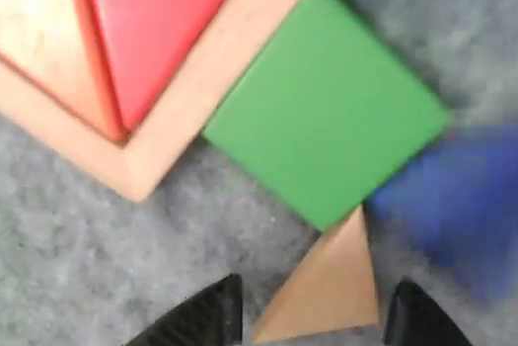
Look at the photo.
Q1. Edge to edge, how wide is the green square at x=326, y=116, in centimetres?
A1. 3.6 centimetres

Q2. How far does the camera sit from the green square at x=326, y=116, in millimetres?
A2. 87 millimetres

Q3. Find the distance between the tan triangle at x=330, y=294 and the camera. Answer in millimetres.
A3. 106 millimetres

